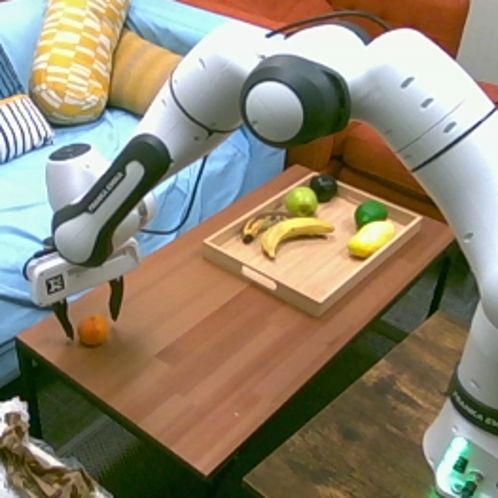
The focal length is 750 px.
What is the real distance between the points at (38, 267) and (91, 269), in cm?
9.6
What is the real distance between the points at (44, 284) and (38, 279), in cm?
1.6
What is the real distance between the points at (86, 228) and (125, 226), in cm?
7.2
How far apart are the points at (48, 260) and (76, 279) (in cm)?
6.2
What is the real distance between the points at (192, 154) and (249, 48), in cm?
16.0
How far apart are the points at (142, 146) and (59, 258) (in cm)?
33.4
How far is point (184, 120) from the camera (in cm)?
95.4
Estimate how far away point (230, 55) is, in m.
0.888
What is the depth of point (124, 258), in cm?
129.4
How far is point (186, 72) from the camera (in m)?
0.935
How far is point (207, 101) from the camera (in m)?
0.922
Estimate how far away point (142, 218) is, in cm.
113.9
